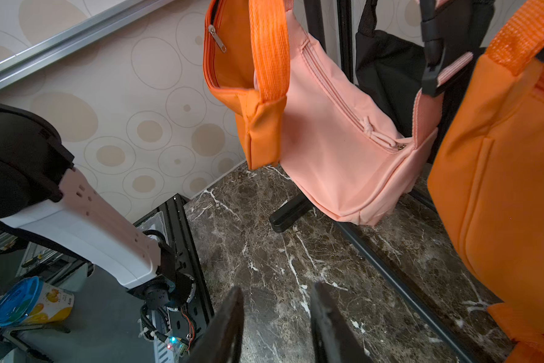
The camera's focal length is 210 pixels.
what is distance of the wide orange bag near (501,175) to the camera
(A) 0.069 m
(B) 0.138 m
B
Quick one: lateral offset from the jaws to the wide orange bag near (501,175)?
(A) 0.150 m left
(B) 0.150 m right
B
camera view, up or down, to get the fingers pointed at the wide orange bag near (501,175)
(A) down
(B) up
B
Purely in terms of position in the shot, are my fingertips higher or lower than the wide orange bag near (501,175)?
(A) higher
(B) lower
B
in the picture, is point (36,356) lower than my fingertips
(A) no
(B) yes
B
